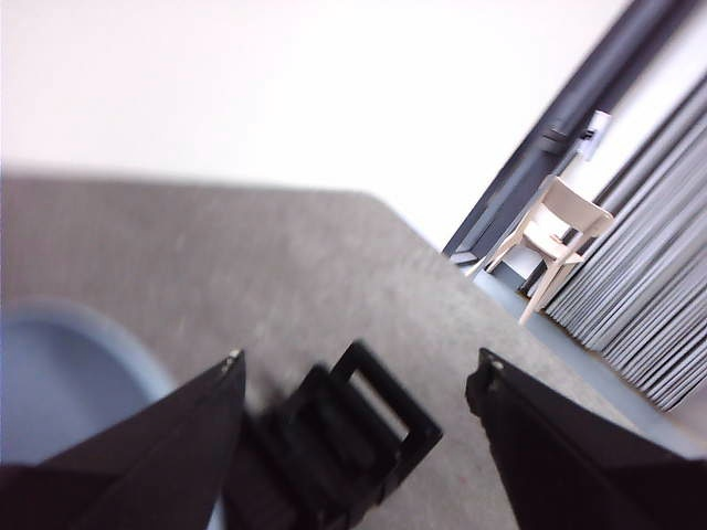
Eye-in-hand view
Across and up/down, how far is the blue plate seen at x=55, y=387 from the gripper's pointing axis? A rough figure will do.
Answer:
14 cm to the left, then 6 cm down.
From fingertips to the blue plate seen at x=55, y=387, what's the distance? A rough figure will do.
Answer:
17 cm.
